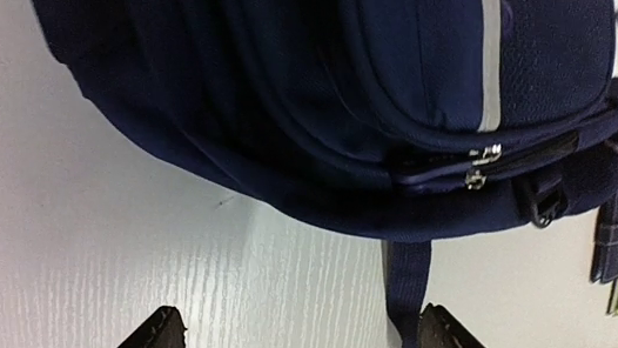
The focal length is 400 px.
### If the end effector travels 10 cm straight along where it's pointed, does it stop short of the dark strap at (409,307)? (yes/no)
no

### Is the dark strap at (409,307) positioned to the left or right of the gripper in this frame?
right

